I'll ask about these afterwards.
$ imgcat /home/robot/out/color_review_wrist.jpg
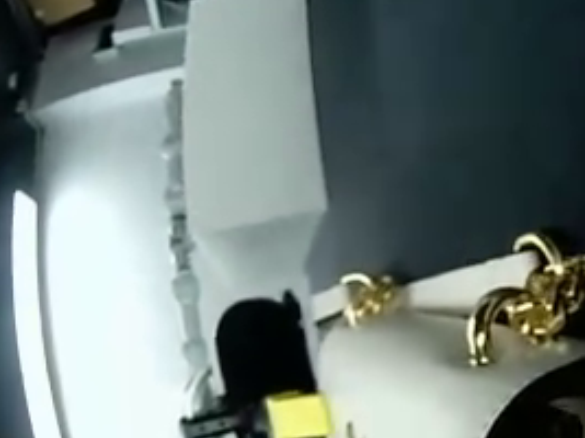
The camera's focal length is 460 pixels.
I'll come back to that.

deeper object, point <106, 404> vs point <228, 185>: Point <106, 404>.
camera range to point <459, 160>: 17.2 cm.
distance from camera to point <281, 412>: 24.6 cm.
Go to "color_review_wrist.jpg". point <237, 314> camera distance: 36.7 cm.
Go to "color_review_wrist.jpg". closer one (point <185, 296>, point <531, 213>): Point <531, 213>.
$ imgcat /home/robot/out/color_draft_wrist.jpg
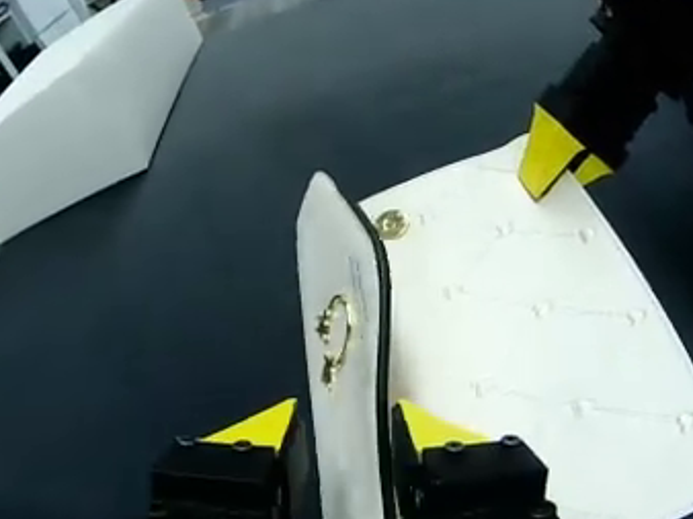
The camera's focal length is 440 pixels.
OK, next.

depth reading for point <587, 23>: 39.2 cm.
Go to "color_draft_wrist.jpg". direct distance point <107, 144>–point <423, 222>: 37.3 cm.
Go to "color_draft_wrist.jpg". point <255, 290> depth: 29.4 cm.
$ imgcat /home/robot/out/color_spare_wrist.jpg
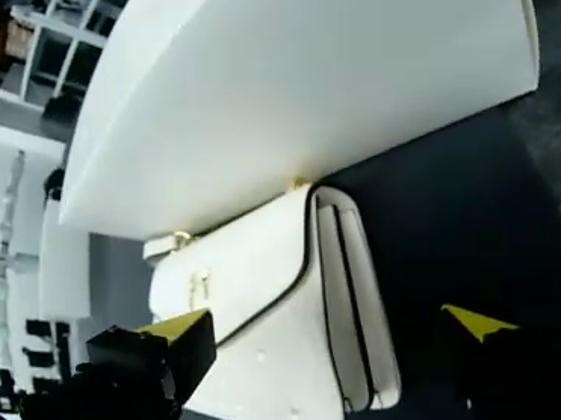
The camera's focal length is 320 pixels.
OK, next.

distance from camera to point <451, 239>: 15.5 cm.
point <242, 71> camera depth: 11.7 cm.
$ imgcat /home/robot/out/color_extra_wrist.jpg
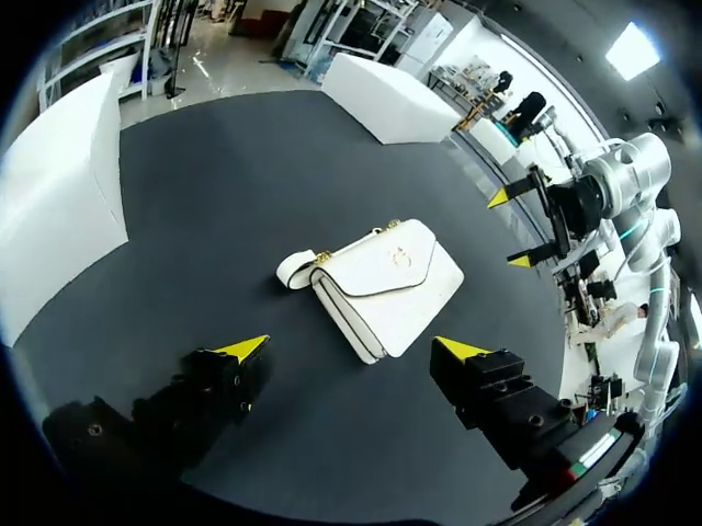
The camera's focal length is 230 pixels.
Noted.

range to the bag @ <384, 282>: 27.1 cm.
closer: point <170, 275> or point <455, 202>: Point <170, 275>.
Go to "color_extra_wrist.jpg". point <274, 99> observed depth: 47.2 cm.
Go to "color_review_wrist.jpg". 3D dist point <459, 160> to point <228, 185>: 33.6 cm.
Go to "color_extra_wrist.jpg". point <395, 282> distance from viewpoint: 27.7 cm.
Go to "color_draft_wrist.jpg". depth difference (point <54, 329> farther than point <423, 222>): 12.1 cm.
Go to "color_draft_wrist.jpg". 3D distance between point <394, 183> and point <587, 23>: 33.4 cm.
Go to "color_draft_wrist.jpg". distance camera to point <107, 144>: 41.2 cm.
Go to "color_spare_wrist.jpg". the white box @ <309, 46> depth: 10.6 cm.
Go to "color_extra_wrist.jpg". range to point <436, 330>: 34.9 cm.
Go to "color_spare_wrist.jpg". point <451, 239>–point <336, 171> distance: 9.2 cm.
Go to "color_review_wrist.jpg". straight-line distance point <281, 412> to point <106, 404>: 263.9 cm.
